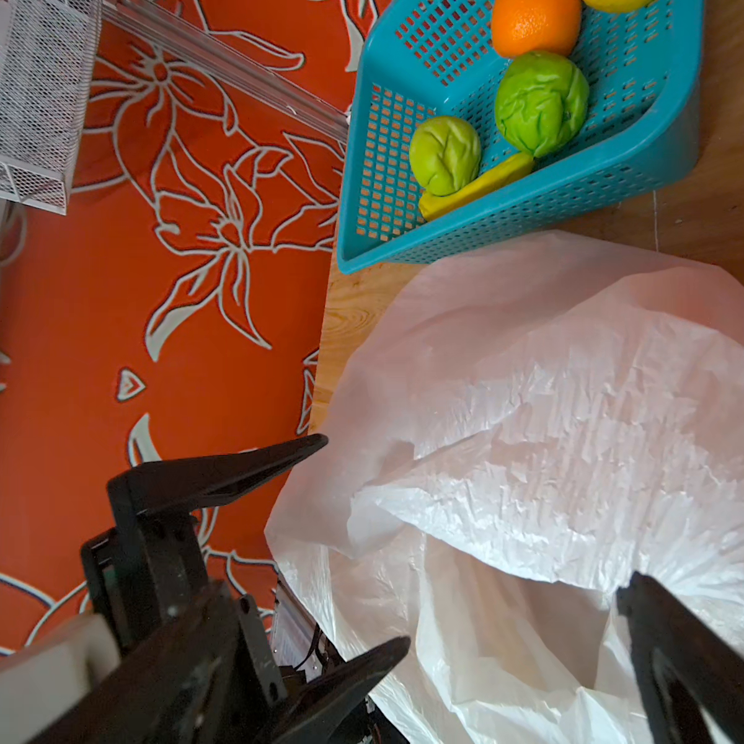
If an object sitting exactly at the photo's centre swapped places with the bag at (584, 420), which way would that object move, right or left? right
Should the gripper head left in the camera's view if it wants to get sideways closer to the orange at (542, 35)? no
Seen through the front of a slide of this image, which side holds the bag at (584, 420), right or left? right
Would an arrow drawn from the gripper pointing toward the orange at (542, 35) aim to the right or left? right
